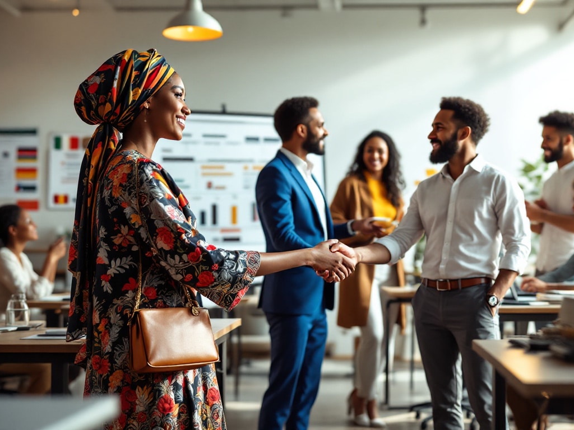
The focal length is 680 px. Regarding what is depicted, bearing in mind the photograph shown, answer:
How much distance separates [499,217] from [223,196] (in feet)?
12.5

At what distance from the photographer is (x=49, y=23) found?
23.6 ft

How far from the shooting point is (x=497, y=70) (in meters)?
6.75

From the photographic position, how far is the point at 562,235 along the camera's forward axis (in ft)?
13.8

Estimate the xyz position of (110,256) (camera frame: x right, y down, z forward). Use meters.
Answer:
(-0.45, 0.11, 1.76)

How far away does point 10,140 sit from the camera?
7114 mm

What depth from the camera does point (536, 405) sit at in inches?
55.9

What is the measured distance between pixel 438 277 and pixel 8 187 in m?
5.71

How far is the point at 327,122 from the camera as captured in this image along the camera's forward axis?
269 inches

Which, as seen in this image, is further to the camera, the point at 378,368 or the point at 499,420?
the point at 378,368

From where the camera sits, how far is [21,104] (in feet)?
23.4

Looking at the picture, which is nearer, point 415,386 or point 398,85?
point 415,386

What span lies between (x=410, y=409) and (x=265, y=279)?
1746 millimetres

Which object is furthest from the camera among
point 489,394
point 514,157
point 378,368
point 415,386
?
point 514,157

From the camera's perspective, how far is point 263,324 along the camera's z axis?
21.2 feet

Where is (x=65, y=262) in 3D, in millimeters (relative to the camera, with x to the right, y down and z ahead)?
(-2235, 478, 6941)

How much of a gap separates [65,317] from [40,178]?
10.1 feet

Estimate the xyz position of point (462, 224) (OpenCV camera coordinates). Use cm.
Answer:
(68, 4, 258)

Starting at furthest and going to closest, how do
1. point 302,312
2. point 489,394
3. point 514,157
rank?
point 514,157 → point 302,312 → point 489,394

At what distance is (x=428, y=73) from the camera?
6828 mm

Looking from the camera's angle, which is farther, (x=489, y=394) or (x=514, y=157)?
(x=514, y=157)

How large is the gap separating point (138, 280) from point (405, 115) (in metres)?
5.42

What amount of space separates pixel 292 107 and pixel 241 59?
3.81 metres
